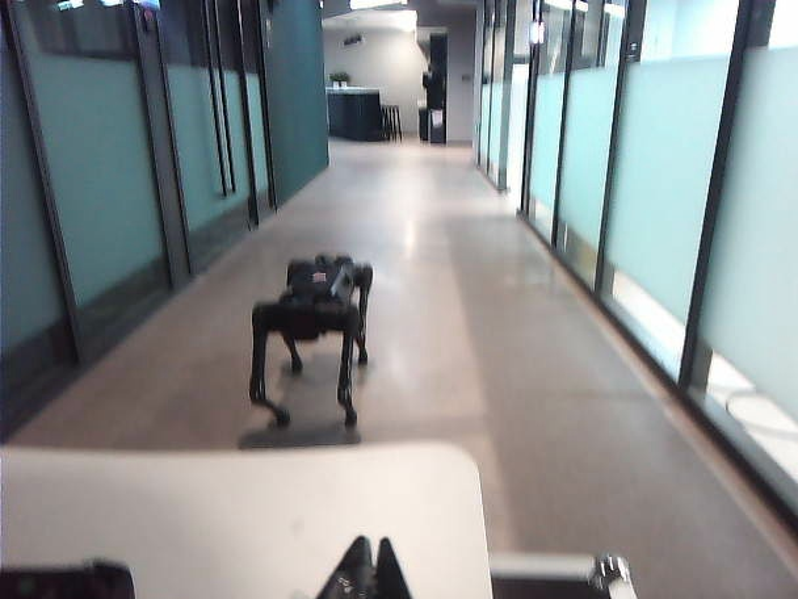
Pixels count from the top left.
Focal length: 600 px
Query: Say whether the remote control located at (x=59, y=598) is less than 200 mm from the pincer tips. Answer yes or no.
Result: No.
